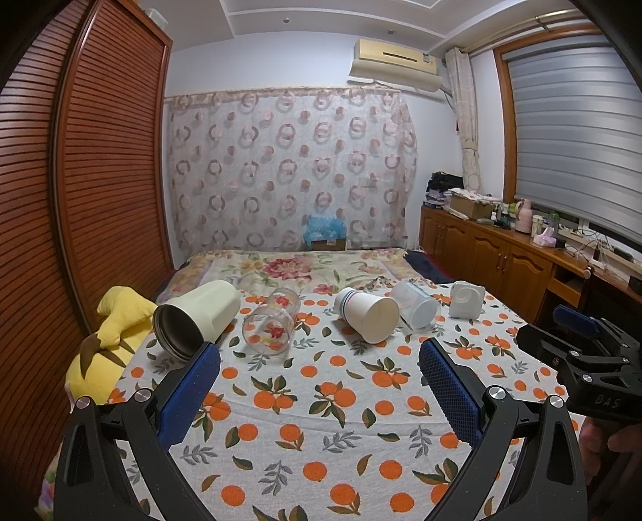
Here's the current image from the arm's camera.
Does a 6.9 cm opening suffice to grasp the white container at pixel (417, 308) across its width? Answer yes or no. Yes
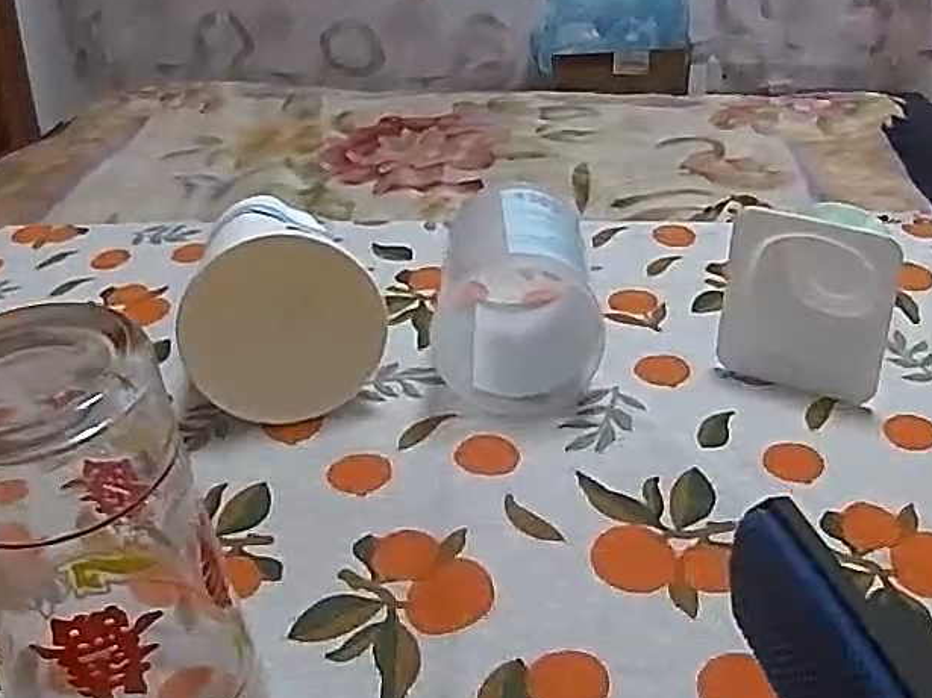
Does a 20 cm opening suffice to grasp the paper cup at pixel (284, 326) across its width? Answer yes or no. Yes
